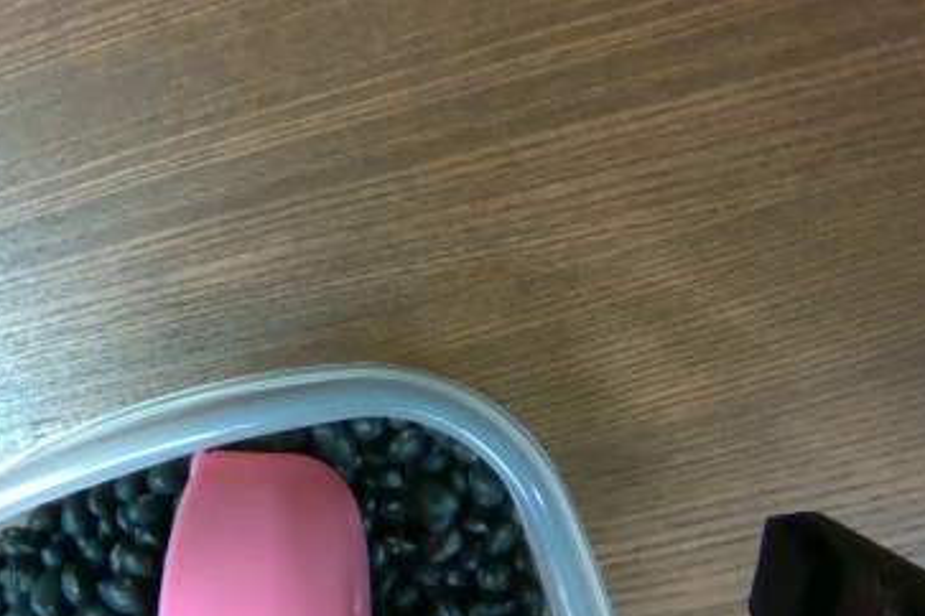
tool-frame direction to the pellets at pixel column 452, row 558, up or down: down
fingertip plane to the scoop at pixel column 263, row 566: 5.4 cm
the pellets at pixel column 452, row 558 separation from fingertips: 12.1 cm
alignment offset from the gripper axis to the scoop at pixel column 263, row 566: 2.4 cm left / 5.8 cm down
